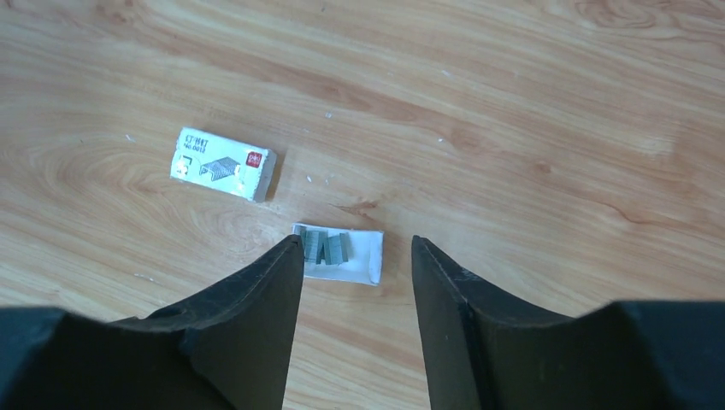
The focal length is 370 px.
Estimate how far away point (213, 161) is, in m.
0.21
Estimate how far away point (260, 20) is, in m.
0.23
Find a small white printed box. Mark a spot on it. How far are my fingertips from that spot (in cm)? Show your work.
Where the fingertips would meet: at (344, 247), depth ≈ 14.9 cm
Small white printed box: at (217, 162), depth ≈ 20.8 cm
Ahead = object depth - fingertip depth = 20.8 - 14.9 = 5.9 cm
Right of the fingertips ≈ -7.4 cm
Down from the fingertips ≈ -4.1 cm
Straight-line distance = √(ahead² + right² + down²) = √(5.9² + (-7.4)² + (-4.1)²) = 10.3 cm
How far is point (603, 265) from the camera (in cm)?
21.6
